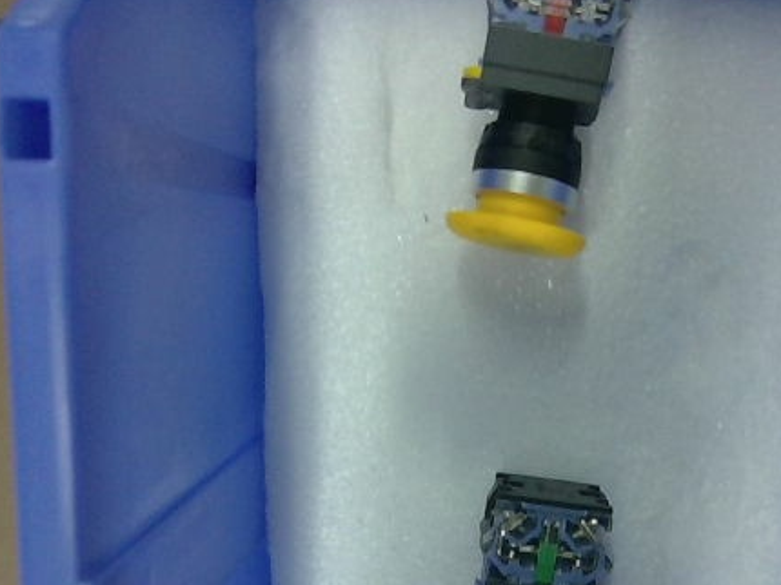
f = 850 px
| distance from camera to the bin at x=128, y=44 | 18.4 cm |
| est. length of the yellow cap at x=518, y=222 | 3.4 cm |
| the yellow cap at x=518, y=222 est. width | 1.5 cm |
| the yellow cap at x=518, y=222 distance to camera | 23.0 cm |
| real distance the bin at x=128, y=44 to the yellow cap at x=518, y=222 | 10.3 cm |
